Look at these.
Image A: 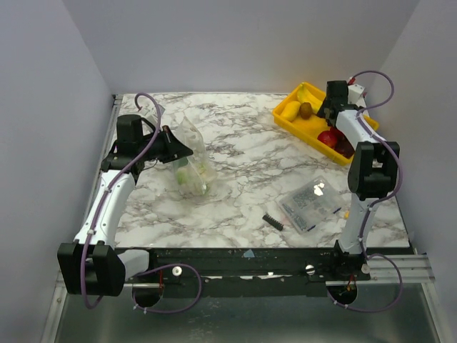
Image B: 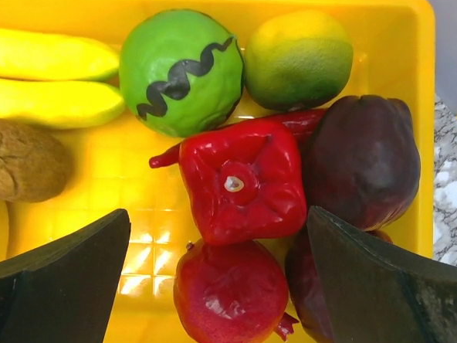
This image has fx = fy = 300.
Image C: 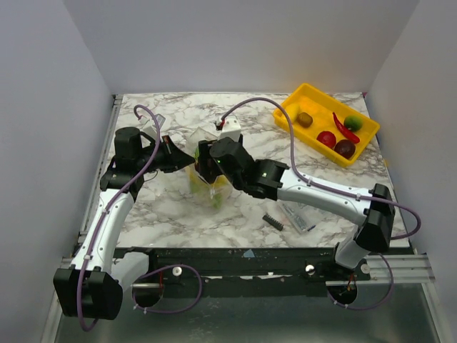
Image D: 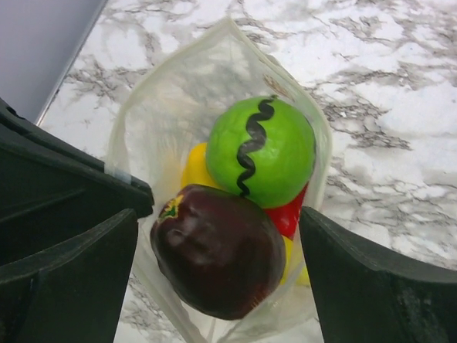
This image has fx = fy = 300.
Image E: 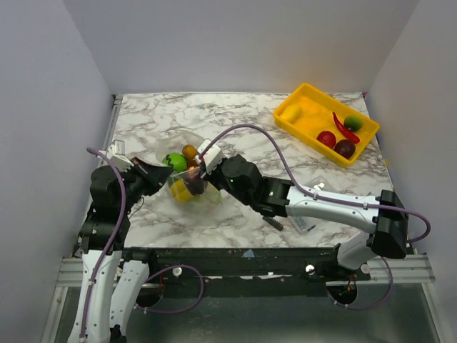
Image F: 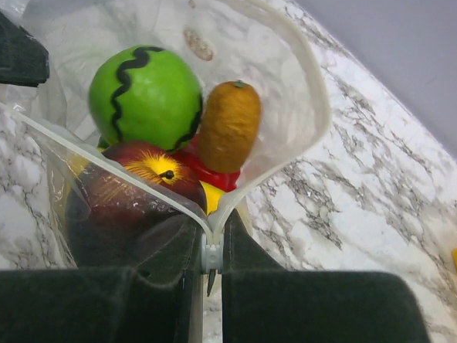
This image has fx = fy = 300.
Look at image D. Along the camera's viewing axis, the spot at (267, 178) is 19 cm out.
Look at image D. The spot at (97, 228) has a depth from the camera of 12 cm.
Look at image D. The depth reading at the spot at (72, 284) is 9 cm.
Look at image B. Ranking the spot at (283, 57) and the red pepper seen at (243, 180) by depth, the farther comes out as the spot at (283, 57).
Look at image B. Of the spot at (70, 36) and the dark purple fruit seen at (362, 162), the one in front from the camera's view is the dark purple fruit seen at (362, 162).
